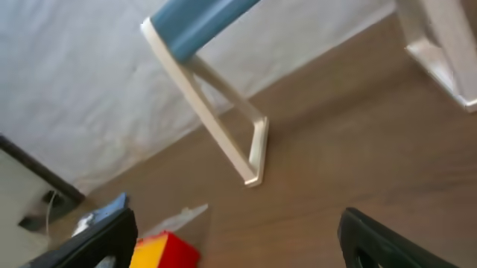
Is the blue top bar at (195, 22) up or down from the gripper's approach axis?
up

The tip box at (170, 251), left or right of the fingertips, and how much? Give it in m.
left: 0.092m

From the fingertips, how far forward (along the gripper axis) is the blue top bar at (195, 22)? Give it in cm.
26.3cm

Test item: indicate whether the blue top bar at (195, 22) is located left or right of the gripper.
left

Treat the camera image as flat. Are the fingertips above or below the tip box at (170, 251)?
above

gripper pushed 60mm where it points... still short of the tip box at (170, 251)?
yes

